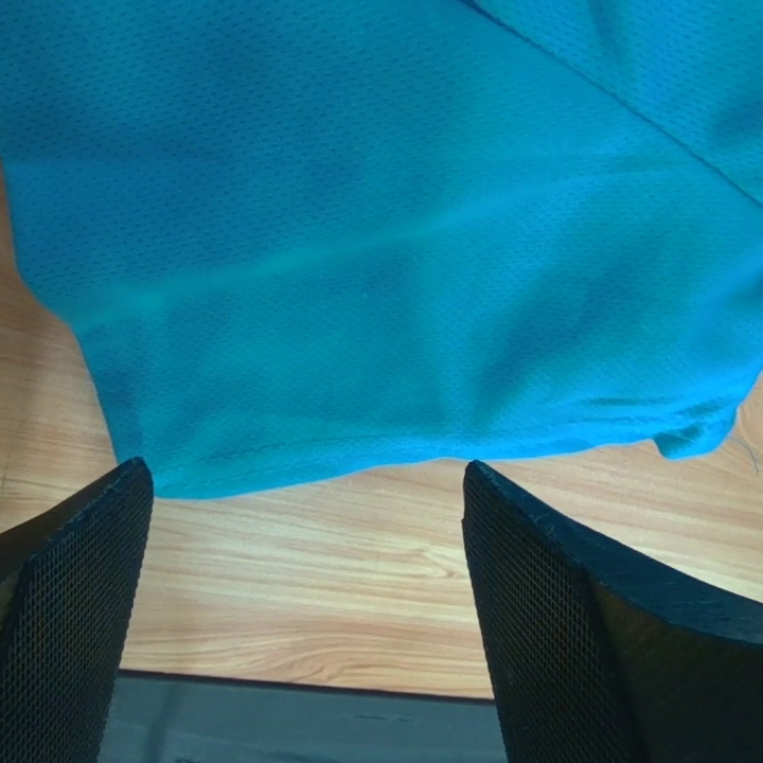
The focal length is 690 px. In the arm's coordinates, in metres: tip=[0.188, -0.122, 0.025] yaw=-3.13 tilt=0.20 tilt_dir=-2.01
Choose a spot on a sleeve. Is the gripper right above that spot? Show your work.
Sleeve: at (385, 240)
Where the gripper would land: (299, 421)
Offset right in the picture: about 0.017 m
Offset up in the picture: about 0.046 m
Picture right, in the arm's axes = (cos(yaw), sin(yaw)) = (cos(-3.13), sin(-3.13)) = (-1.000, -0.012)
Picture up, in the arm's axes = (-sin(yaw), cos(yaw)) = (0.012, -1.000)
Move = offset right * picture right + offset up * picture up = 0.017 * (-1.000, -0.012) + 0.046 * (0.012, -1.000) = (-0.016, -0.046) m
Goal = tip + move = (0.188, -0.122) + (-0.016, -0.046) = (0.172, -0.168) m
Length of the move = sqrt((-0.016)^2 + (-0.046)^2) = 0.049 m
Lined up (within 0.02 m)? 0.049 >= 0.02, so no
